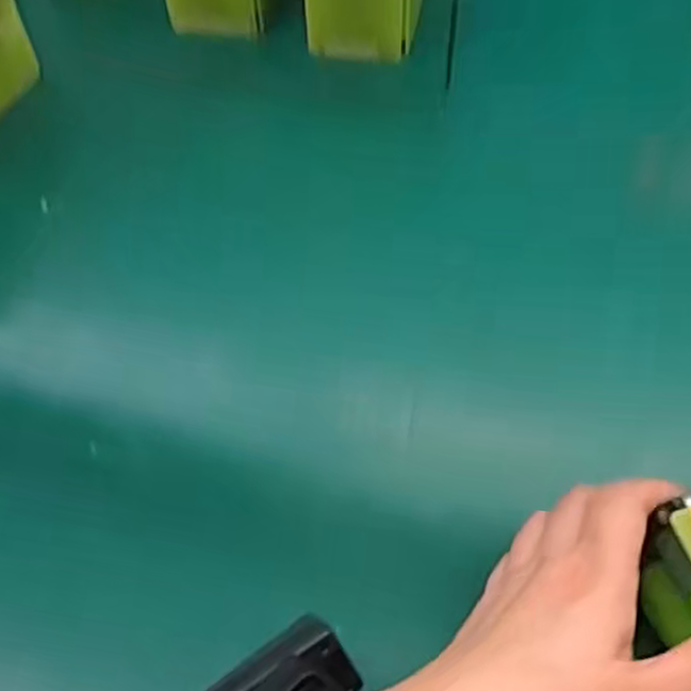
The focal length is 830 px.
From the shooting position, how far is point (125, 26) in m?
0.683

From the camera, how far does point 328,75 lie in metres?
0.630

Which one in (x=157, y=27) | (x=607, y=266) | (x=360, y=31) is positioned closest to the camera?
(x=607, y=266)

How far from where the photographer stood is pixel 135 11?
27.34 inches

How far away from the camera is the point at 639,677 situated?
0.847 ft

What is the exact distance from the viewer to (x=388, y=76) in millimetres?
623

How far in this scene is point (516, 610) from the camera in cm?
28.8

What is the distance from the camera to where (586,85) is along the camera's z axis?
0.575 meters

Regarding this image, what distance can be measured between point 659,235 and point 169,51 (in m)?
0.387

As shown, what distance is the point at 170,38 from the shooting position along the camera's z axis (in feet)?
2.192

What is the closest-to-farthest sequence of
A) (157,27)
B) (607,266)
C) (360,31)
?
(607,266) < (360,31) < (157,27)

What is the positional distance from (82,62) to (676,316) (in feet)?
1.549

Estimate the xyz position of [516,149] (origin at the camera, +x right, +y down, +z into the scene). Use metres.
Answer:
(0.107, -0.119, 0.544)

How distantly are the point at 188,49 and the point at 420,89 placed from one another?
0.603 ft

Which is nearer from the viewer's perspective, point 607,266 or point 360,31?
point 607,266

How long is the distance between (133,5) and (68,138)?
17.0 centimetres

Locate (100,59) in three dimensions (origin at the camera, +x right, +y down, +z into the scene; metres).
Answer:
(-0.188, -0.214, 0.658)

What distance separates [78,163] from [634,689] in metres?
0.475

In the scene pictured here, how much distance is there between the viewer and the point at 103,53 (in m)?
0.662

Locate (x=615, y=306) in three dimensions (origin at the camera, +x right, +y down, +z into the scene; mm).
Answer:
(153, -20, 482)

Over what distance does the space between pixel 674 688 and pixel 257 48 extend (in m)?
0.544
